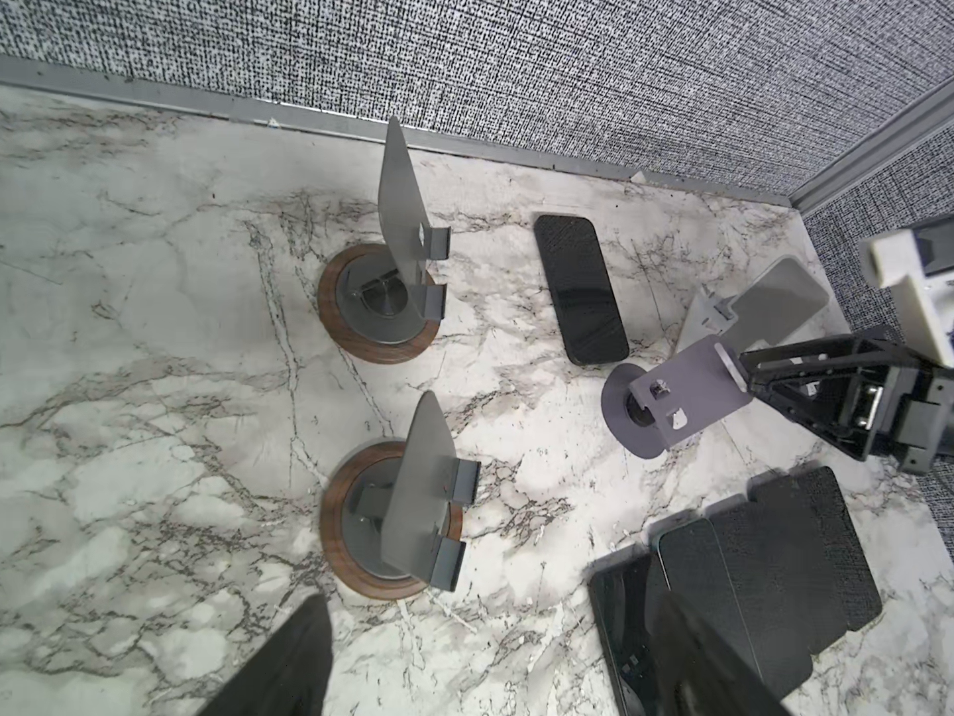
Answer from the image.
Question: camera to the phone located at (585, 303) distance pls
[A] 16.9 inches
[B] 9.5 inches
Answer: [A]

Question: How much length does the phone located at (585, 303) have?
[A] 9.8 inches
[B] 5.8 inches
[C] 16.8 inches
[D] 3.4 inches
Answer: [B]

